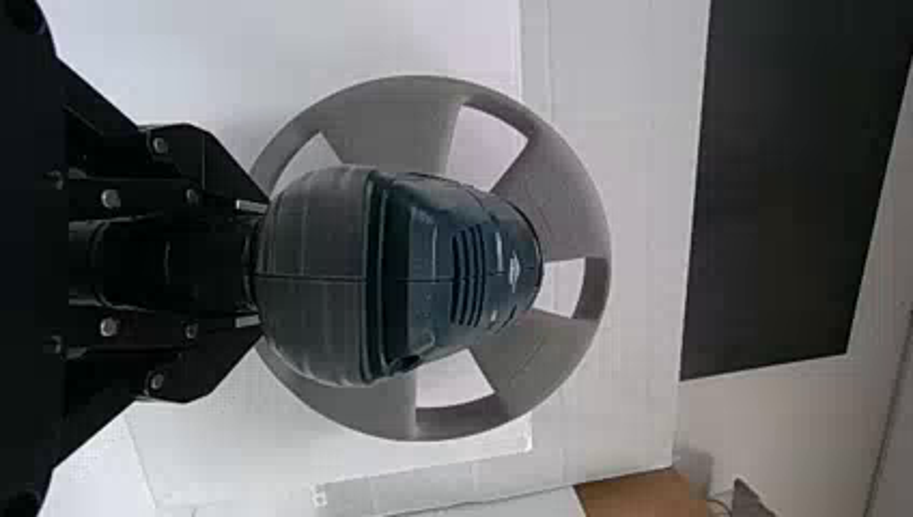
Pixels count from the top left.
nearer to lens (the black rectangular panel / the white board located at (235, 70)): the white board
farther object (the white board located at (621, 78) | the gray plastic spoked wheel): the white board
